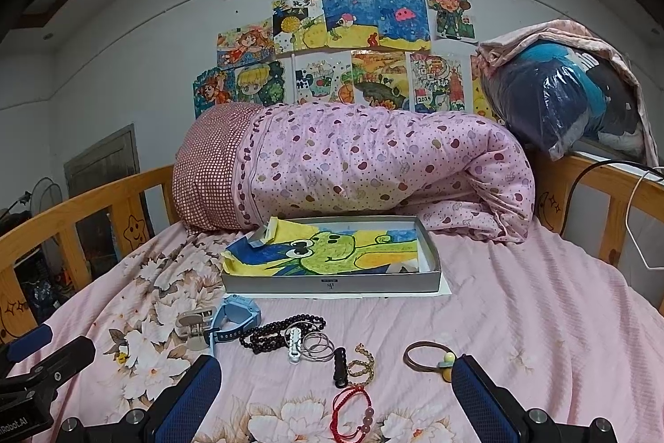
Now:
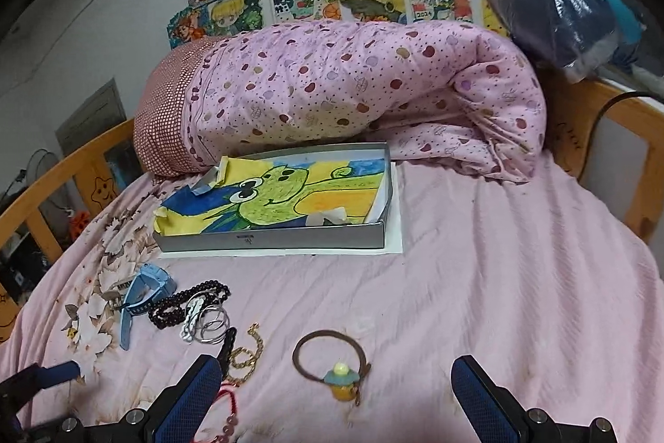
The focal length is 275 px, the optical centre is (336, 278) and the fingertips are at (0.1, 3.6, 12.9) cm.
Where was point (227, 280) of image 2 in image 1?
[317, 315]
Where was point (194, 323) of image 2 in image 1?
[299, 346]
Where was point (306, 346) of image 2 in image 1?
[411, 353]
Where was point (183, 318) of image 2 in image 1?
[284, 343]
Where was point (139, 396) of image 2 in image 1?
[248, 412]
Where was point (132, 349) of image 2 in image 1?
[227, 371]
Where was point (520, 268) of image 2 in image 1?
[535, 295]
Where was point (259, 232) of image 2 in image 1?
[343, 277]
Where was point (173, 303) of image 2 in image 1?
[266, 331]
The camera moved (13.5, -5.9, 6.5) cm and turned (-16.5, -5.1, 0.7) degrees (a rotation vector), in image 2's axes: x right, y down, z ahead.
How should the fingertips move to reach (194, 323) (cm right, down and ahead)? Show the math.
In image 1: (299, 346)
Lens distortion: too large to triangulate
Depth by eye: about 25.8 cm
Right of the camera: about -14.8 cm
Down from the camera: about 4.7 cm
From the fingertips = (right, down, depth) - fingertips = (-14.8, 4.7, 25.8) - (0.1, 3.6, 12.9) = (-14.9, 1.1, 12.9) cm
Is that point where the fingertips would close? no
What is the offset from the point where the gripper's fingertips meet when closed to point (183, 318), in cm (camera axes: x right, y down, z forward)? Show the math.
In image 1: (284, 343)
Lens distortion: too large to triangulate
Depth by eye: about 26.9 cm
Right of the camera: about -16.9 cm
Down from the camera: about 4.3 cm
From the fingertips = (right, down, depth) - fingertips = (-16.9, 4.3, 26.9) - (0.1, 3.6, 12.9) = (-17.0, 0.7, 14.0) cm
Is that point where the fingertips would close? no
